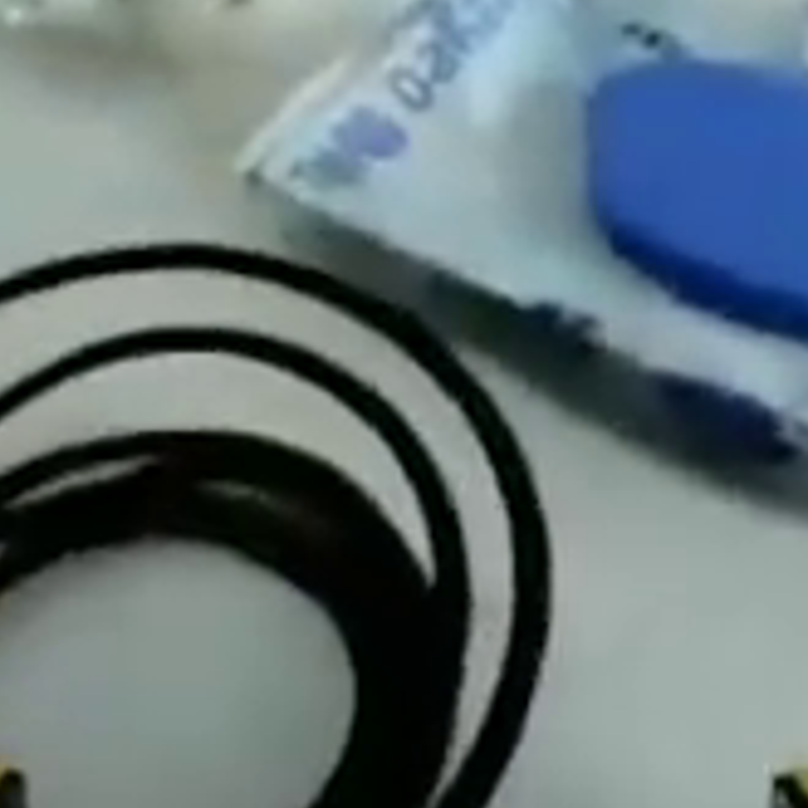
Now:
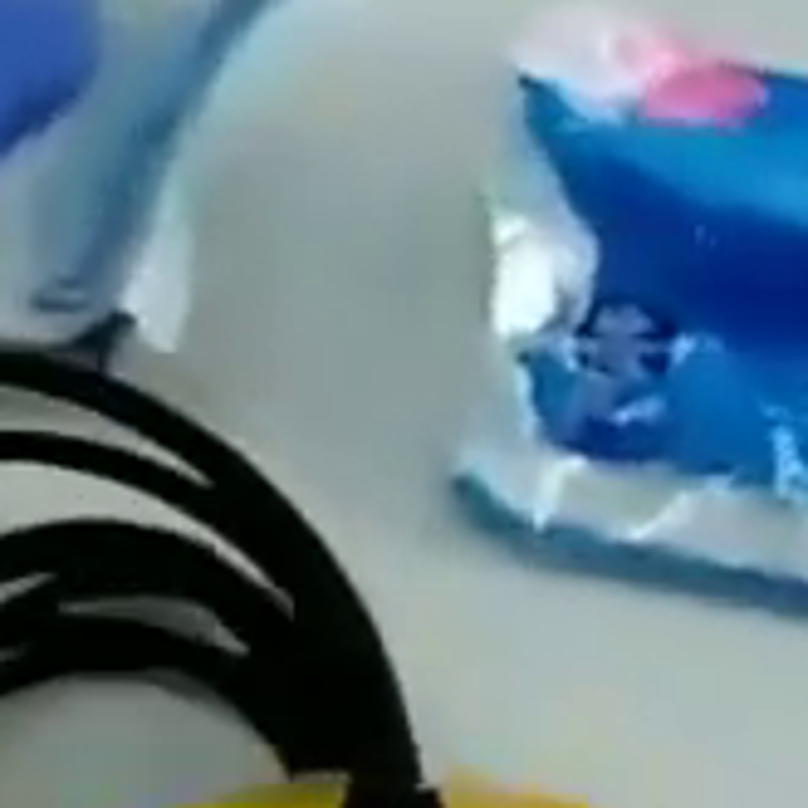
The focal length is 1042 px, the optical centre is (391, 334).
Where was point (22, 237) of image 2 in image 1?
out of view
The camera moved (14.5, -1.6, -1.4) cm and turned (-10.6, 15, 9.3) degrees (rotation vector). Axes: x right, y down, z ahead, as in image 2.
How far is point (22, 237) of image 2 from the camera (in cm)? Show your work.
Match in image 1: out of view, so can't triangulate
Depth by eye ≈ 17.6 cm
